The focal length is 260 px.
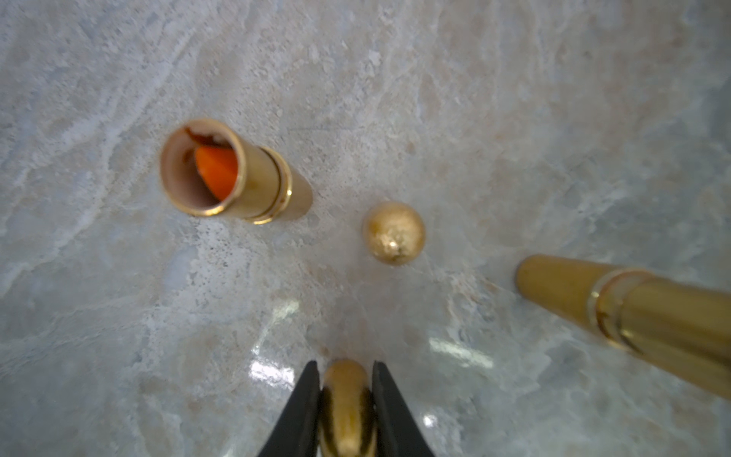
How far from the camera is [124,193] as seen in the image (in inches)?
4.25

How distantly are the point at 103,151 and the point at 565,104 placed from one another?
0.187 m

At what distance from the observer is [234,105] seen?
104 mm

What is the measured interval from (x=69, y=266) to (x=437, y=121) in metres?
0.165

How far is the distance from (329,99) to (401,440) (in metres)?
0.105

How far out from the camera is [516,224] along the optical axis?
0.328ft

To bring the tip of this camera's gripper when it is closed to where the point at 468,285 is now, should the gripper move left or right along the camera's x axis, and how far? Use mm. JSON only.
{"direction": "right", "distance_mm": 47}

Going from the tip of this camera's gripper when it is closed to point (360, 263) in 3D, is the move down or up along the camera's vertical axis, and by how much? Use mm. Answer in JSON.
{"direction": "up", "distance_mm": 37}

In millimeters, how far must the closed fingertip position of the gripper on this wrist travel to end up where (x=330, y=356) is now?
13

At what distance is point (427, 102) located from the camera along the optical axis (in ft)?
0.329

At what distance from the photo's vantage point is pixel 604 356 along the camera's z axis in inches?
3.94

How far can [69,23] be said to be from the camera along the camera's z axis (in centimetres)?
10.6

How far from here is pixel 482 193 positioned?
10.0cm

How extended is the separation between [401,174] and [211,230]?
0.081 metres

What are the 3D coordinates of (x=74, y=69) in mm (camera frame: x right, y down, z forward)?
(-116, -63, 107)

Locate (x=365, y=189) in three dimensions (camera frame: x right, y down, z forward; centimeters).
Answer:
(0.6, -1.5, 10.3)

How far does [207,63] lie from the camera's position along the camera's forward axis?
0.341 feet

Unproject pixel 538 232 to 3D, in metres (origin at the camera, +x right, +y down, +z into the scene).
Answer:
(0.074, 0.001, 0.100)

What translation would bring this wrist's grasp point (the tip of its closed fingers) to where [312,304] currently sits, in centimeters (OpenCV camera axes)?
(-1.6, -2.2, 1.0)

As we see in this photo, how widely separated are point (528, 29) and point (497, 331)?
0.359 feet

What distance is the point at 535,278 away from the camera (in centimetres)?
8.9

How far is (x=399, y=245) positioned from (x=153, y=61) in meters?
0.122
